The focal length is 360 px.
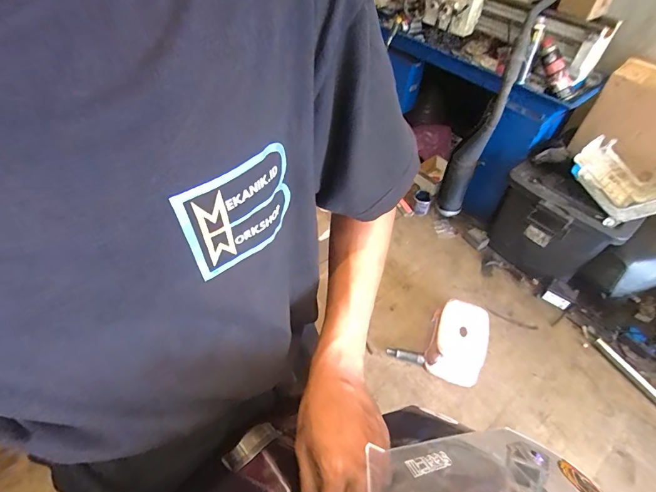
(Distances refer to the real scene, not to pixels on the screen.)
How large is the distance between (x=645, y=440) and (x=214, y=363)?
5.499 feet

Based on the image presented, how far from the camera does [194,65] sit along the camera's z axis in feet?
0.54

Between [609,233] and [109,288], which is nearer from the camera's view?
[109,288]

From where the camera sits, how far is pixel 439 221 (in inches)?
79.27

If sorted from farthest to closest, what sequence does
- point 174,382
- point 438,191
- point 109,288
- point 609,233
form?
1. point 438,191
2. point 609,233
3. point 174,382
4. point 109,288

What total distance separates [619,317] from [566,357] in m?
0.37

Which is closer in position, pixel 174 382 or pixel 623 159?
pixel 174 382

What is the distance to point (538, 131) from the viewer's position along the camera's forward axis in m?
1.51

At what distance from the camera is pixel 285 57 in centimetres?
19.8

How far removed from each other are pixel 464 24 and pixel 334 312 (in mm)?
1874

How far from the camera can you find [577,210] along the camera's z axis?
1.43 m

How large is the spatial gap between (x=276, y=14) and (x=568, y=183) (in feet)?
5.48

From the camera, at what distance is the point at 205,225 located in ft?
0.68

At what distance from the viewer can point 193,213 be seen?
0.20 meters

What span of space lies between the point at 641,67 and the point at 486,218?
0.83 meters

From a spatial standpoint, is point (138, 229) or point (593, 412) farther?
point (593, 412)

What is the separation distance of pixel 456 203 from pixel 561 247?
21.17 inches

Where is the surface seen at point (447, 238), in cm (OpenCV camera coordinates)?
(65.5, -4.0, 197.6)

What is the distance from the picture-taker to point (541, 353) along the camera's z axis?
1.51m

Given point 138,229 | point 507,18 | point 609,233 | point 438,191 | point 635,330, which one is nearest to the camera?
point 138,229

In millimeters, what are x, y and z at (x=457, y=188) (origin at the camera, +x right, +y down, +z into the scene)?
(669, -298, 1852)

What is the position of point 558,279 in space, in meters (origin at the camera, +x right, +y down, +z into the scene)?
(1.039, 0.151, 1.620)

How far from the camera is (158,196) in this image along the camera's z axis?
182mm
